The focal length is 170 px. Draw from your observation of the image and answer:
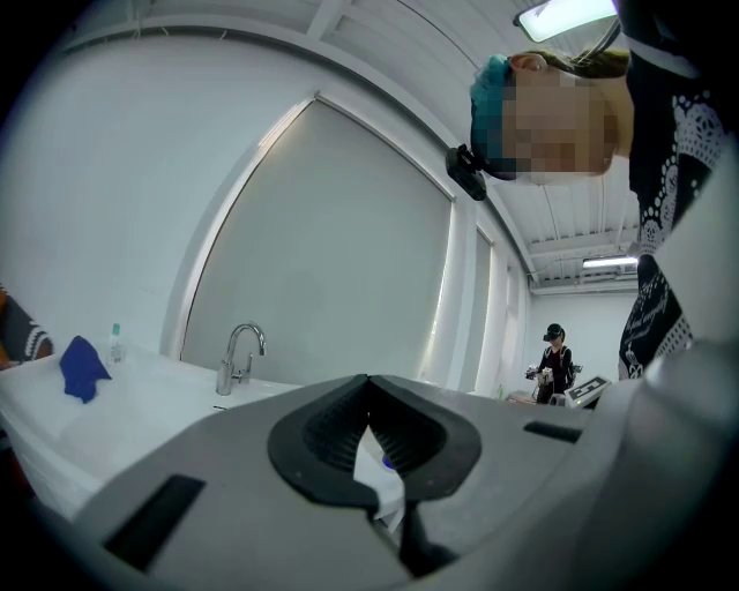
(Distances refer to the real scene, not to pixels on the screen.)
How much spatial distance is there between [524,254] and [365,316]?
10.235 feet

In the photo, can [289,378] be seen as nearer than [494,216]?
Yes

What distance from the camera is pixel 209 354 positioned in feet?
1.88

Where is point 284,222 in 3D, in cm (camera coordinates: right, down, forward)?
(-40.3, -34.5, 78.0)

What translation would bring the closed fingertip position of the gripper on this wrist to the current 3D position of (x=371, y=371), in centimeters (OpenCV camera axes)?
(2.2, 44.0, 91.4)

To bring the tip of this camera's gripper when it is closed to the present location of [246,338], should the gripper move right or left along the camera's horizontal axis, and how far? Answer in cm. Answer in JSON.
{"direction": "left", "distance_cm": 53.7}

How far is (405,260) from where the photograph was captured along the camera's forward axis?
121.8cm

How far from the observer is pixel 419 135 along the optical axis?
1178mm

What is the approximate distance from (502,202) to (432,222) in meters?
1.21

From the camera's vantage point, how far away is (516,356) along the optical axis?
2.15 metres

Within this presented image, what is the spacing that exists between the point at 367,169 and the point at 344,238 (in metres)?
0.59

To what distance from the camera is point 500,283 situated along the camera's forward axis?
2.01 m

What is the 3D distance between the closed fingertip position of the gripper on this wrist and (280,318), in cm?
76.8

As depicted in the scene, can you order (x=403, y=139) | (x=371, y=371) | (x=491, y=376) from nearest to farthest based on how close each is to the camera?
(x=371, y=371) < (x=403, y=139) < (x=491, y=376)

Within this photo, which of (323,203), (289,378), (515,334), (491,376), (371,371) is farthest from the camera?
(515,334)

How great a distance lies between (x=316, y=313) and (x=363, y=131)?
55.56 inches

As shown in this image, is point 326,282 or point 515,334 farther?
point 515,334

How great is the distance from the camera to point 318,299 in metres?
0.86

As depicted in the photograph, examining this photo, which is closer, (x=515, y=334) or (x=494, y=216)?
(x=494, y=216)

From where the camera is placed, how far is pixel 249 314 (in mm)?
684

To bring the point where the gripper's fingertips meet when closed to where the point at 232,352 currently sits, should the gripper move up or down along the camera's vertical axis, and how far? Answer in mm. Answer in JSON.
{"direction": "down", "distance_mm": 137}

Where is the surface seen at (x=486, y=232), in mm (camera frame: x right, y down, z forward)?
(1639, -810, 2027)

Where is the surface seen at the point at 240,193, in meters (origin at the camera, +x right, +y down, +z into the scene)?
(-0.604, -0.475, 0.663)

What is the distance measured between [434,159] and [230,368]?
200.7 centimetres

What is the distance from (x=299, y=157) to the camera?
81.8cm

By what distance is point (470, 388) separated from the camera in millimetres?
1734

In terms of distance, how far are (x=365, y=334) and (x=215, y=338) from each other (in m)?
0.77
